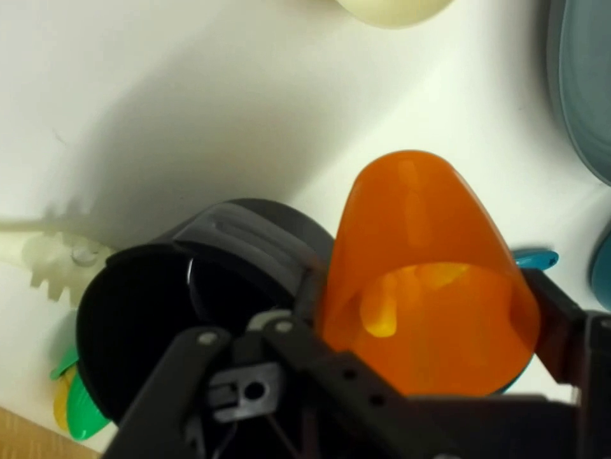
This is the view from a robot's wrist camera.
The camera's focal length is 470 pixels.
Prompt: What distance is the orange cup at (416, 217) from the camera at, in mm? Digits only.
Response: 150

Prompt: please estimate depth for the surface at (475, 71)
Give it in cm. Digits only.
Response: 26.2

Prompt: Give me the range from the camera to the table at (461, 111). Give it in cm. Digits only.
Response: 27.2

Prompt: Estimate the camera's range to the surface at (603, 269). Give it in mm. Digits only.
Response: 353

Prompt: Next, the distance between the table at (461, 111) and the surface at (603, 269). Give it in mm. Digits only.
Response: 191

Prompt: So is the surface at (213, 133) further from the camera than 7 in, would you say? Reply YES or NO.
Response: YES

